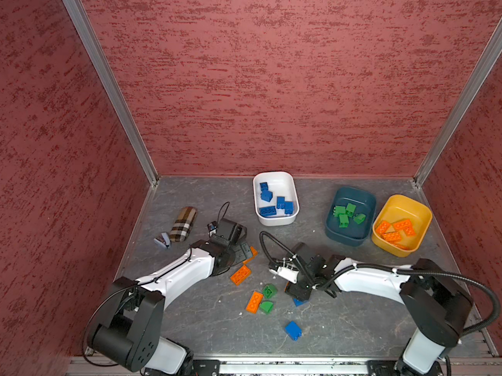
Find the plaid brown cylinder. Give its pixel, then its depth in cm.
(189, 214), 106.8 cm
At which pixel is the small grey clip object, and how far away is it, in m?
(163, 241), 1.009 m
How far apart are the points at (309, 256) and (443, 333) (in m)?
0.328
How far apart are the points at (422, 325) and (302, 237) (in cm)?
58.0
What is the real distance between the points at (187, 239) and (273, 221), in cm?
32.6
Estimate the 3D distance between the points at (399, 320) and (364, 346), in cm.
14.2
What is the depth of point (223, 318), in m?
0.860
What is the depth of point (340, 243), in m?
1.025
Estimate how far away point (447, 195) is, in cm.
107.8
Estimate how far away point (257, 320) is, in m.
0.858
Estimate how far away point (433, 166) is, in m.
1.177
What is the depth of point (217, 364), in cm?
77.3
